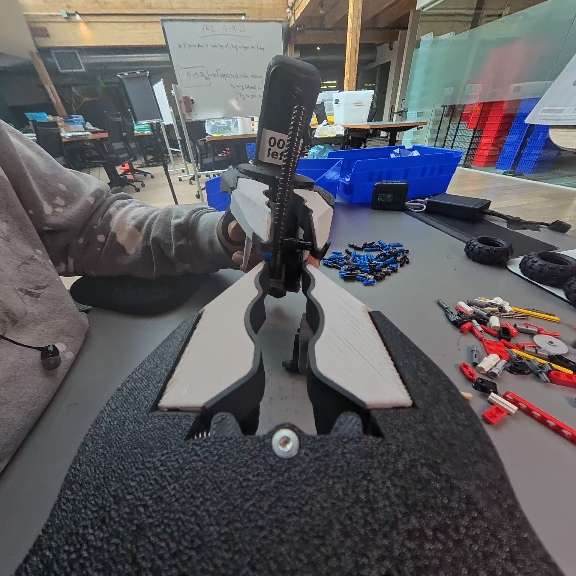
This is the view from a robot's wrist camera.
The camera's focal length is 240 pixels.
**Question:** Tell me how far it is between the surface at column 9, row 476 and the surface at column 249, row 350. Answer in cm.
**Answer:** 22.6

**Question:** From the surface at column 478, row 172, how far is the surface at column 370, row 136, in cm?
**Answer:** 218.2

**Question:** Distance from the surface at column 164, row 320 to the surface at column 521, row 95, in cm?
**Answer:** 511.6

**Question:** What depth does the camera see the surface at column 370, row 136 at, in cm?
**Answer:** 313.5

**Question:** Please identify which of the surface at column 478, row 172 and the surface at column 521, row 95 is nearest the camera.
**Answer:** surface at column 521, row 95

